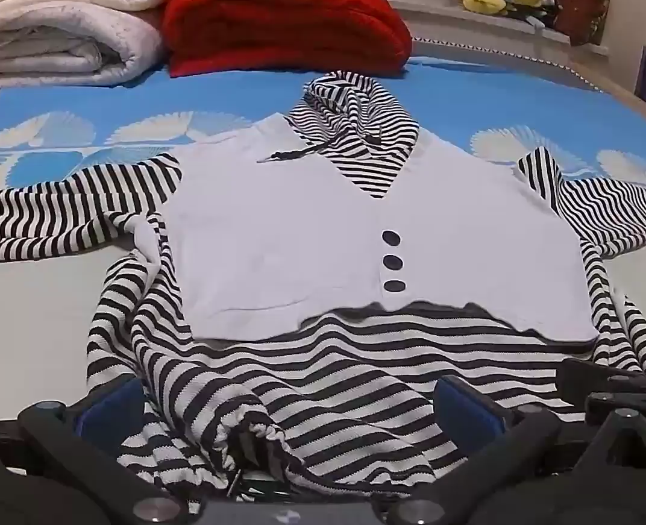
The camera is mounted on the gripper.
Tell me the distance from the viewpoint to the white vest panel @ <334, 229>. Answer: About 48cm from the camera.
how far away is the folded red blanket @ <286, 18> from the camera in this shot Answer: It's about 88cm away.
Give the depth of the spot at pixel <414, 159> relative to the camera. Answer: That's 63cm.
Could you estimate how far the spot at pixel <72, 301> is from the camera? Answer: Looks like 37cm.
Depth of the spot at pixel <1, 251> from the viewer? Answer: I'd estimate 40cm.
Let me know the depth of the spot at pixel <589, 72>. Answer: About 135cm.
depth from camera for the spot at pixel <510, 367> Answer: I'd say 34cm.
